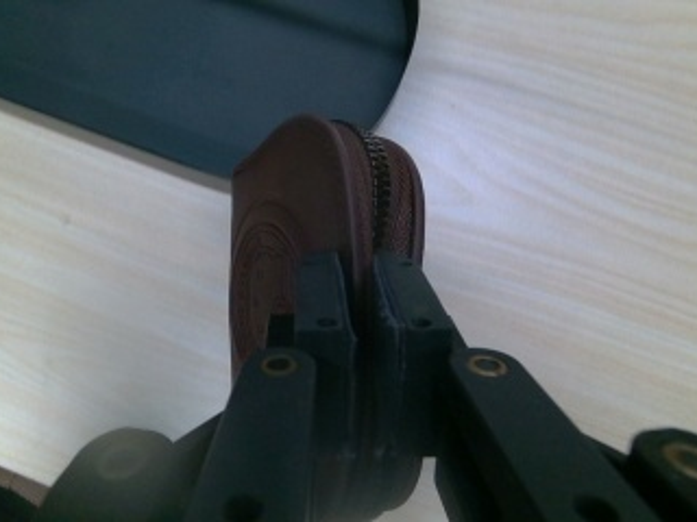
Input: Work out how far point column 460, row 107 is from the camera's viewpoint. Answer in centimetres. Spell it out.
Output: Twenty-five centimetres.
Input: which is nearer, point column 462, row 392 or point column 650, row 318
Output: Point column 462, row 392.
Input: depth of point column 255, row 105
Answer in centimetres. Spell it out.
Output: Twenty-five centimetres.
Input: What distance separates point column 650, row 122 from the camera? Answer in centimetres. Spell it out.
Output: Twenty-six centimetres.
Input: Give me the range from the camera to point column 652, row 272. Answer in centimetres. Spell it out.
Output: Twenty-six centimetres.
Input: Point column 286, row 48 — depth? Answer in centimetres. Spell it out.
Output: Twenty-four centimetres.
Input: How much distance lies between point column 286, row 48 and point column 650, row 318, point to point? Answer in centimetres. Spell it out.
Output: Twenty-four centimetres.
